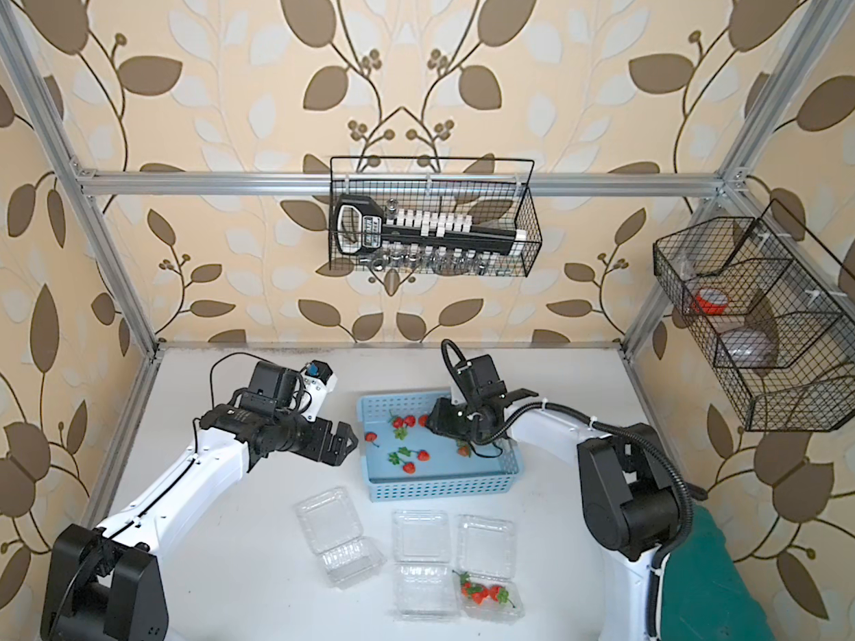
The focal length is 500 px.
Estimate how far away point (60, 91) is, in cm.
84.5
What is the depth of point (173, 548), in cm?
49.3
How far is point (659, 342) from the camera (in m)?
1.18
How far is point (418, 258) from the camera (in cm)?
90.7
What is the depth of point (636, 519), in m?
0.55
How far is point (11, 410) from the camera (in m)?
0.80
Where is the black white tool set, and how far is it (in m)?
(389, 238), 0.874 m
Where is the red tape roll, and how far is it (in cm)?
(708, 301), 82.8 cm
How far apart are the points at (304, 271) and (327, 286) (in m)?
0.07
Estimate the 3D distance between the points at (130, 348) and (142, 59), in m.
0.62
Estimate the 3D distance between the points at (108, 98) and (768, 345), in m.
1.17
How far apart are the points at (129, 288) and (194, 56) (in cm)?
51.9
